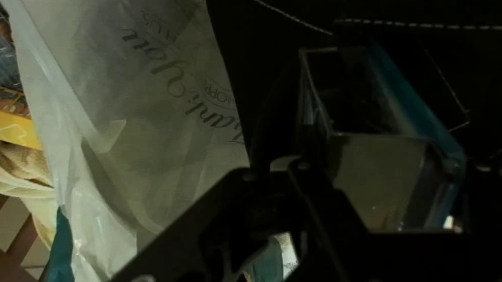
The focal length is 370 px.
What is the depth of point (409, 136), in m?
0.135
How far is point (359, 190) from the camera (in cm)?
13.7
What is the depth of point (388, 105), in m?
0.150
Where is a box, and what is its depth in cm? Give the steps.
Location: (4, 121)
Endpoints: (6, 141), (19, 92)
Apparent size = sqrt((19 - 6)**2 + (141 - 92)**2) = 51 px
True size ~ 6.2 cm
Depth = focal length * true size / apparent size = 370 * 6.2 / 51 = 45.0 cm
